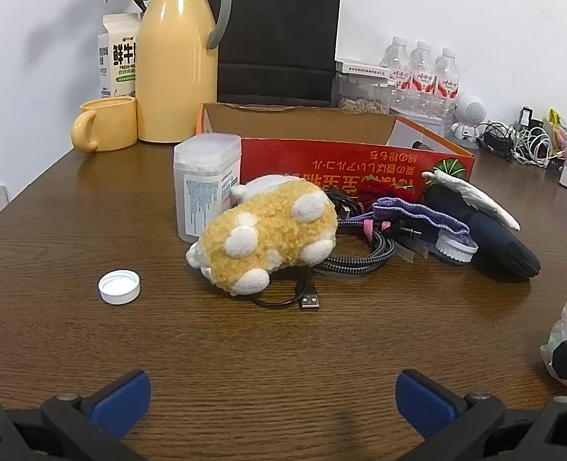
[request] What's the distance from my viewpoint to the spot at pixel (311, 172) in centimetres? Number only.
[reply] 40.3
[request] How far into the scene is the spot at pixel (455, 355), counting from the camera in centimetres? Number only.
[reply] 22.8
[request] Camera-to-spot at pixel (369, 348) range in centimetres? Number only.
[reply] 23.0
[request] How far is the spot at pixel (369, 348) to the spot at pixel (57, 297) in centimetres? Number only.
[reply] 22.4
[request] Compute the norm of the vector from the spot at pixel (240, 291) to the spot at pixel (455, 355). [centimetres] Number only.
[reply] 15.1
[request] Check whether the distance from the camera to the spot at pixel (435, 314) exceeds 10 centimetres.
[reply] Yes
